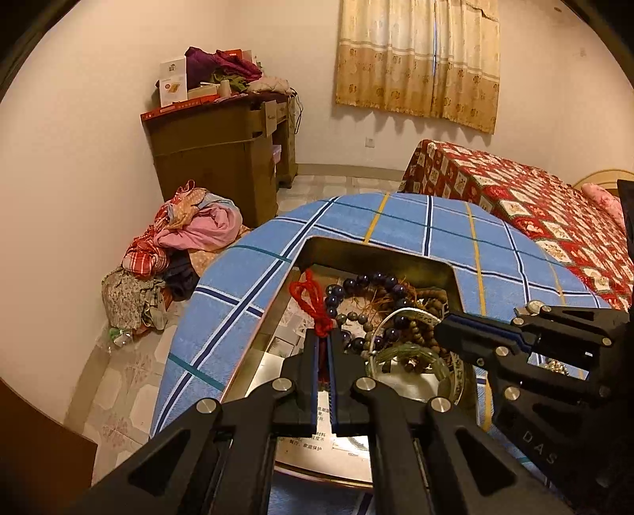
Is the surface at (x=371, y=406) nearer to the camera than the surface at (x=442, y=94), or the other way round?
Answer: surface at (x=371, y=406)
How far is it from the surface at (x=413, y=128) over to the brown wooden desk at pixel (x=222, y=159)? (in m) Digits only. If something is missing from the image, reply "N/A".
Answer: 1.71
